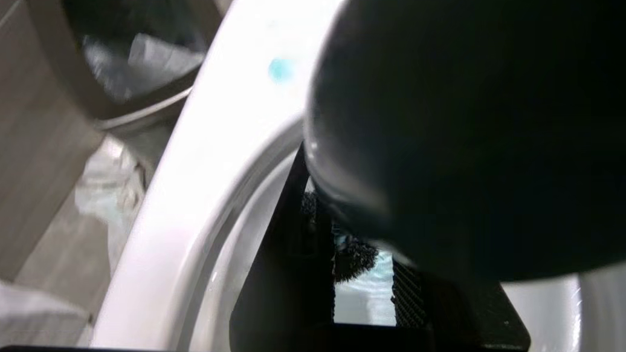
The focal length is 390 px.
- Which one is more distant from the lens: pixel x=63, y=109 or pixel x=168, y=171?
= pixel x=63, y=109
- Pixel x=191, y=227 or pixel x=105, y=35: which one is farther away from the camera?
= pixel x=105, y=35
- Depth of pixel x=283, y=140 from the viewer in metres?
= 0.270
- i need the depth for pixel x=106, y=182
(Unit: metres)
= 0.655
- I need to know if pixel x=97, y=144 is closer than 1.7 meters to the camera. (Y/N)
= Y
